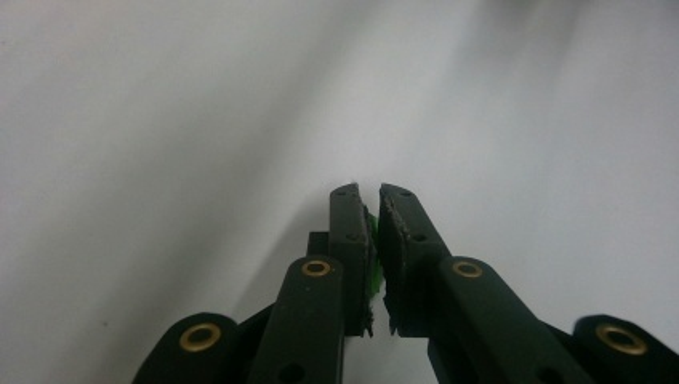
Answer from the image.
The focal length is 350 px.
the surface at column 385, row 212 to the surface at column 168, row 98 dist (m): 0.089
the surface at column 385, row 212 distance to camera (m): 0.091
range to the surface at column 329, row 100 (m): 0.132
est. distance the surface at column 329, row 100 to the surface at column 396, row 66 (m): 0.033
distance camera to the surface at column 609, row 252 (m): 0.126
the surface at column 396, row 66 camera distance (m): 0.142
